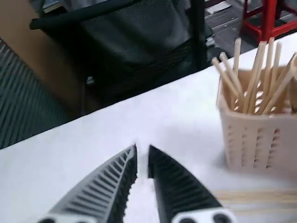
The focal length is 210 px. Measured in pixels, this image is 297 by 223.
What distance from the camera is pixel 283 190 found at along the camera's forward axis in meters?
0.283

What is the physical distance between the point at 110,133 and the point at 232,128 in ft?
0.788

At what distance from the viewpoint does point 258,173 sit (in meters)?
0.302

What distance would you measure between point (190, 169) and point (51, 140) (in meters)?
0.287

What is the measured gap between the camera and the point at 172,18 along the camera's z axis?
641mm

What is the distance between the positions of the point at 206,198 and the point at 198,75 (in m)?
0.375

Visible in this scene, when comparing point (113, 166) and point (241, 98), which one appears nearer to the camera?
point (113, 166)

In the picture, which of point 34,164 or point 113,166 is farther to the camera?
point 34,164

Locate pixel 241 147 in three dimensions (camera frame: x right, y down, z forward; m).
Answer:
(0.120, 0.047, 0.260)

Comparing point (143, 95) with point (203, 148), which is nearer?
point (203, 148)

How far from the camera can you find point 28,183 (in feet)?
1.292

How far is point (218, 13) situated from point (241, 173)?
1.642 m

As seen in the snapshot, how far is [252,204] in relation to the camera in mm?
284

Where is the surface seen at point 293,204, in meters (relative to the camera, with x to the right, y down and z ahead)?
(0.193, 0.124, 0.270)

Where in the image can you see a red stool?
(269, 19)

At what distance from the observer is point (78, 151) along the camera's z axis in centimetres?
40.5

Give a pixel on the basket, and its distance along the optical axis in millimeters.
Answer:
(257, 136), 235 millimeters

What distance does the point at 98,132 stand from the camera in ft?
1.366

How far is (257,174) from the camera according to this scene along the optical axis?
0.990 ft

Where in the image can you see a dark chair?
[140, 42]
